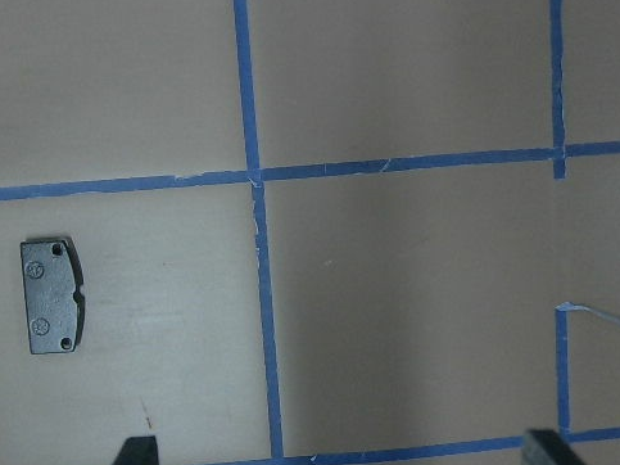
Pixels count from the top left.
distance from camera to the point at x=35, y=21?
[A] 25.2 inches
[B] 17.5 inches
B
distance the point at x=64, y=103 and the point at x=430, y=1
[A] 59.3 inches
[B] 19.9 inches
[C] 34.3 inches
[D] 11.5 inches
D
Work out how far the point at x=64, y=103 is from the camera's viewpoint.
[A] 25.2 inches
[B] 35.7 inches
[C] 17.8 inches
C
What's the camera depth reading for the point at x=267, y=400?
[A] 13.3 inches
[B] 19.2 inches
B
Distance between the point at x=271, y=233 and the point at x=35, y=21 please
[A] 5.0 inches
[B] 9.5 inches
B
What depth would a depth sensor at the camera report for the point at x=162, y=261?
[A] 18.5 inches
[B] 12.0 inches
A
